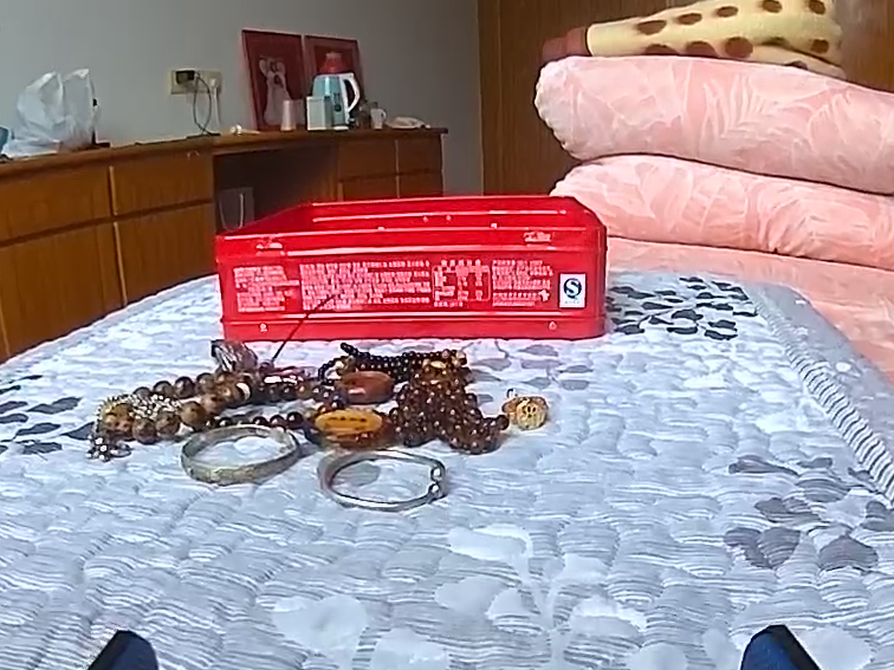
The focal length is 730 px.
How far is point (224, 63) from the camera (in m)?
2.475
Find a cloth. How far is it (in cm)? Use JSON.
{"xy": [642, 195], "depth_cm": 110.2}
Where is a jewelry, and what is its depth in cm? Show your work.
Location: (334, 467)
Opposite edges: (318, 480), (447, 480)
Size in the image = 447 - 318 = 129 px
Actual size ≈ 4.8 cm
Depth = focal length · actual size / size in the image = 730 · 4.8 / 129 = 27.2 cm
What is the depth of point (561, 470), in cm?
27.2
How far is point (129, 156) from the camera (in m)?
1.718
